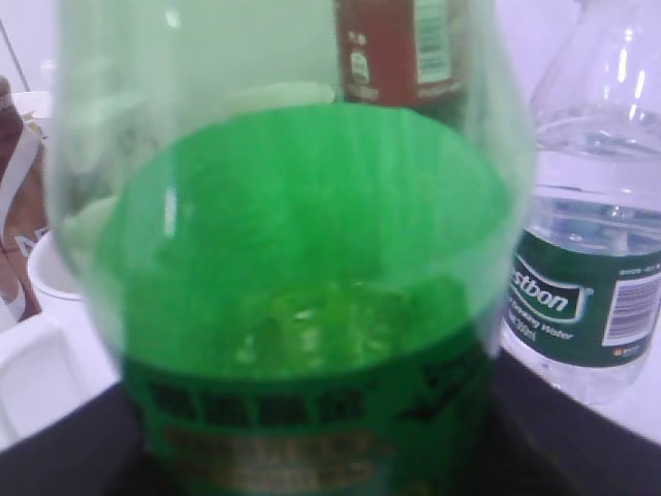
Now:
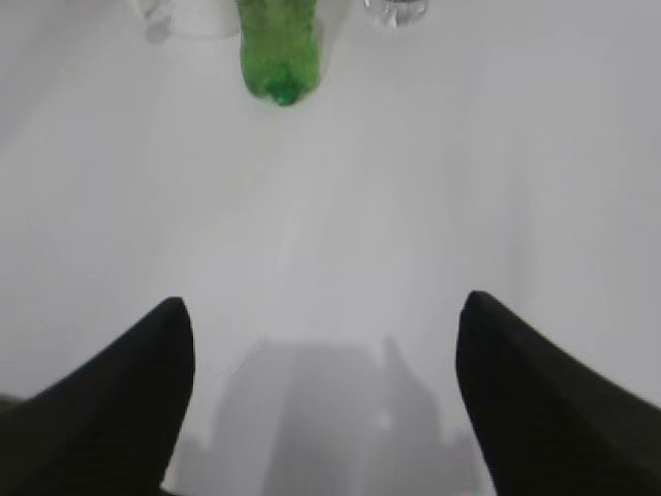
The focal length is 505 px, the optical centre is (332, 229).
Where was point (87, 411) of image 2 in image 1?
on the gripper
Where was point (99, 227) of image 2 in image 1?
out of view
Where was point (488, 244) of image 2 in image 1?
out of view
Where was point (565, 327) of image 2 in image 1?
out of view
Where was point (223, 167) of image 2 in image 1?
out of view
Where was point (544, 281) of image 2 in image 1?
out of view
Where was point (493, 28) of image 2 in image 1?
out of view
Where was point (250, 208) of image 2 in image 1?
out of view
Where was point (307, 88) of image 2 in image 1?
out of view
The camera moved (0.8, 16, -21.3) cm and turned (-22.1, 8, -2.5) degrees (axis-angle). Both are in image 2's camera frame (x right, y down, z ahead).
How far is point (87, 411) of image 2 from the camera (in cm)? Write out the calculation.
Match in image 1: it moves with the camera, so can't triangulate
Estimated depth ≈ 7.5 cm
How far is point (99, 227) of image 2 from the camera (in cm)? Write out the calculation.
Match in image 1: out of view, so can't triangulate
Estimated depth ≈ 32.5 cm
